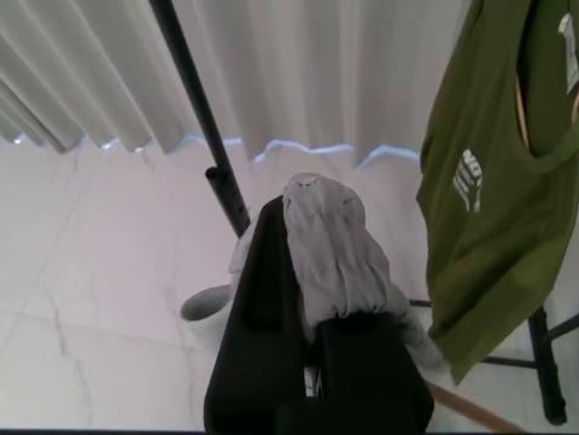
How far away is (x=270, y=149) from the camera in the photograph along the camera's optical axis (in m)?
1.626

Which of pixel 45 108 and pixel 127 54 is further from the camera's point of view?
pixel 45 108

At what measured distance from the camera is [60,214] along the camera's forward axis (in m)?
1.580

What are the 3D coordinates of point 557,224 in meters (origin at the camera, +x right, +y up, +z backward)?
(0.251, -0.006, -0.384)

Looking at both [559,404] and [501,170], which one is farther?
[559,404]

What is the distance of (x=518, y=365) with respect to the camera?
111.8 cm

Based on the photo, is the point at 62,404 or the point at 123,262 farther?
the point at 123,262

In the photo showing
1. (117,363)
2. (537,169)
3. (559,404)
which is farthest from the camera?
(117,363)

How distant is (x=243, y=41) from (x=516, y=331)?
117.7 cm

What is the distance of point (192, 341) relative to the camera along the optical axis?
1250 mm

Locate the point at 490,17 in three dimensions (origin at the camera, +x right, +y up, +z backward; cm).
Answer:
(22.4, 22.3, -45.1)

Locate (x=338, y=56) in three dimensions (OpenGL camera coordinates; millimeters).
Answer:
(148, 491, -1206)

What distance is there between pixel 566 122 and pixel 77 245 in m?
1.582

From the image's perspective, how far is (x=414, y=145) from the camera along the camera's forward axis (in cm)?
148.0

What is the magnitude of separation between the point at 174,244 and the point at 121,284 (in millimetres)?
239

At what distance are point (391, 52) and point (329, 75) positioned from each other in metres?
0.199

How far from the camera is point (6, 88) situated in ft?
4.748

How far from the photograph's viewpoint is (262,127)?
4.959 feet

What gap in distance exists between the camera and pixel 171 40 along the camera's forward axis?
1.369 feet

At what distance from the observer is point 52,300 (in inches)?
54.27

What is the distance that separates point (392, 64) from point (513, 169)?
0.887 meters

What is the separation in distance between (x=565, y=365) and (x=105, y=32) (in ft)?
5.468

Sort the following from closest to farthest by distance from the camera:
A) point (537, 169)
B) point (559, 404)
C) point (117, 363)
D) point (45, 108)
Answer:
1. point (537, 169)
2. point (559, 404)
3. point (117, 363)
4. point (45, 108)
